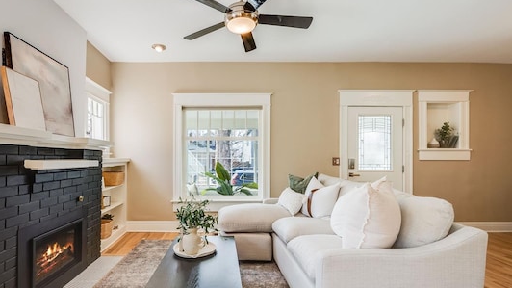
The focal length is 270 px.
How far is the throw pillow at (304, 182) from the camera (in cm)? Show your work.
Edge pixels: (288, 181), (317, 178)
Actual span ≈ 38.0 cm
Span in pixels = √((317 − 288)² + (181 − 178)²) = 29 px
Distance from the camera = focal length × actual span ÷ span in pixels = 270 × 38.0 ÷ 29 = 353.8 cm
